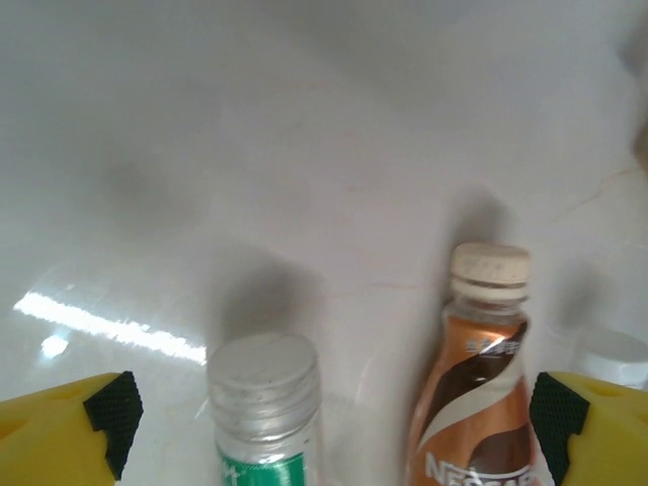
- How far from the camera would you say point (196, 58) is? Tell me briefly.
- Measured from the camera, point (196, 58) is 13.1 cm away.
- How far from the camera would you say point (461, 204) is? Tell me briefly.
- Measured from the camera, point (461, 204) is 18.4 cm away.
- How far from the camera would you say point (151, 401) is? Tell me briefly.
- Measured from the camera, point (151, 401) is 16.1 cm away.
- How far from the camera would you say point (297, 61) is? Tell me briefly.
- Measured from the camera, point (297, 61) is 14.1 cm away.
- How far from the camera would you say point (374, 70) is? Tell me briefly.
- Measured from the camera, point (374, 70) is 15.2 cm away.
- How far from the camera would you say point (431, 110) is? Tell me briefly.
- Measured from the camera, point (431, 110) is 16.5 cm away.
